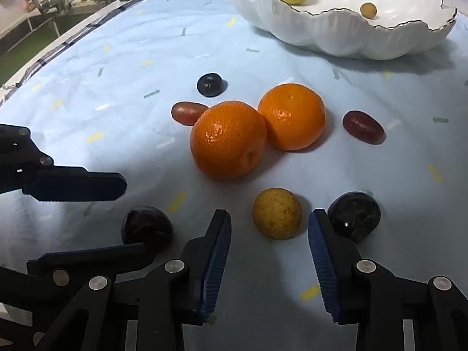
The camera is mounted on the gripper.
If I crop a thin strip at a time from the right side, which of the dark plum located at (147, 227) or the small brown fruit located at (367, 9) stays in the picture longer?
A) the small brown fruit B) the dark plum
B
In pixel coordinates, is x of the small brown fruit located at (367, 9) minus x of the yellow fruit located at (277, 214) negative or positive?
A) negative B) positive
B
Which is safer from a crop that removes the top part of the photo, the small dark blue fruit located at (211, 85) or the yellow fruit located at (277, 214)?
A) the small dark blue fruit B) the yellow fruit
B
Reading the image from its top edge downward, does the small brown fruit located at (367, 9) come before the small dark blue fruit located at (211, 85)?
A) yes B) no
A
Someone faces the lens and wants the dark plum located at (147, 227). Starting from the yellow fruit located at (277, 214), which way should they reach, their right or left?
A) right B) left
A
To make the yellow fruit located at (277, 214) as far from the camera as the small dark blue fruit located at (211, 85), which way would the yellow fruit located at (277, 214) need to move, away from the camera or toward the camera?
A) toward the camera B) away from the camera
B
